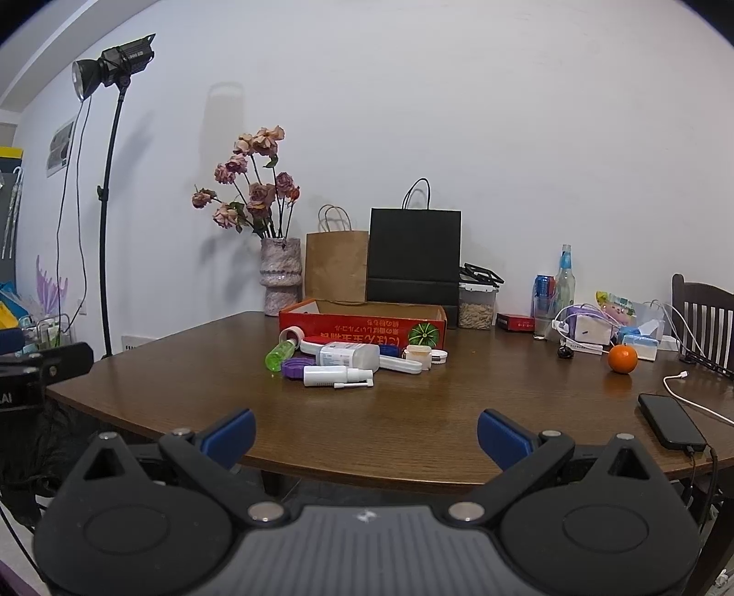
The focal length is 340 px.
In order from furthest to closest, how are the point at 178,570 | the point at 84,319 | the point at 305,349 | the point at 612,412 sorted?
1. the point at 84,319
2. the point at 305,349
3. the point at 612,412
4. the point at 178,570

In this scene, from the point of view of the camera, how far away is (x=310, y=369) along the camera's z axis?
1.545 ft

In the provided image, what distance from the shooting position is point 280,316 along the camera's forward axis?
66.8 cm

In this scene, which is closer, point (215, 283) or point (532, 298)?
point (532, 298)

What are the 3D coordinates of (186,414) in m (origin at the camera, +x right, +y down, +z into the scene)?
(-0.222, 0.102, 0.365)

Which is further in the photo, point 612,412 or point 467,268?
point 467,268

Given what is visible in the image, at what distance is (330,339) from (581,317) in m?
0.574

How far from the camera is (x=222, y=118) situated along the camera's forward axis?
3.425 feet

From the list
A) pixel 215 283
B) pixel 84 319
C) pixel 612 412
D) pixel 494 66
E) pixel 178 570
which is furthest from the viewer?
pixel 84 319

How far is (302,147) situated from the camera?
1.017 meters

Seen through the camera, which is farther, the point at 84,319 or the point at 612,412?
the point at 84,319

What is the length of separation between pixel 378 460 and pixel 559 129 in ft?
3.689

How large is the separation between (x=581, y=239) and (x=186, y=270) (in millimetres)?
1418

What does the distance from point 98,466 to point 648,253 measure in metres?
1.324

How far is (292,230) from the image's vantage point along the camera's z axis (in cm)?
108.2

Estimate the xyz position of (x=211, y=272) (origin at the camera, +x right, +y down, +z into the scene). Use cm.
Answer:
(-59.0, -21.9, 117.1)

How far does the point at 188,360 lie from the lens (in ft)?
1.867

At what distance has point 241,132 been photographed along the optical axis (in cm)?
104.3

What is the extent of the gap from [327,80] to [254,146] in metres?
0.492

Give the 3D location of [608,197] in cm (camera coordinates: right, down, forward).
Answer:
(78.3, -43.5, 85.1)

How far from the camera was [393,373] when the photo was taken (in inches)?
21.50

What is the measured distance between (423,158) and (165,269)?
1074 millimetres

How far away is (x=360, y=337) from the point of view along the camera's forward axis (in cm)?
65.3
